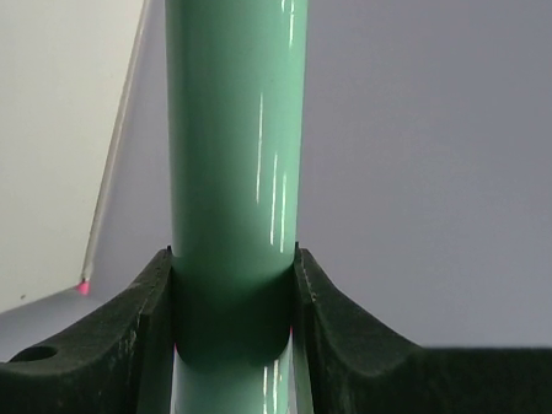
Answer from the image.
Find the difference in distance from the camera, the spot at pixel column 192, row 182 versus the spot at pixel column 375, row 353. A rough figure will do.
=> 4 centimetres
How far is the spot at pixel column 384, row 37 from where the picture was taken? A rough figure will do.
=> 65 centimetres
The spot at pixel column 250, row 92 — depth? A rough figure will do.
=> 10 centimetres
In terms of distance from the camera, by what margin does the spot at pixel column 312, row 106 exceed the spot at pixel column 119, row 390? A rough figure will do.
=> 61 centimetres
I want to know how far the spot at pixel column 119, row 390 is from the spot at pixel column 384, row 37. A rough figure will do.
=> 65 centimetres
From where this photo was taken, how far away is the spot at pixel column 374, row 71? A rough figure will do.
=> 66 centimetres
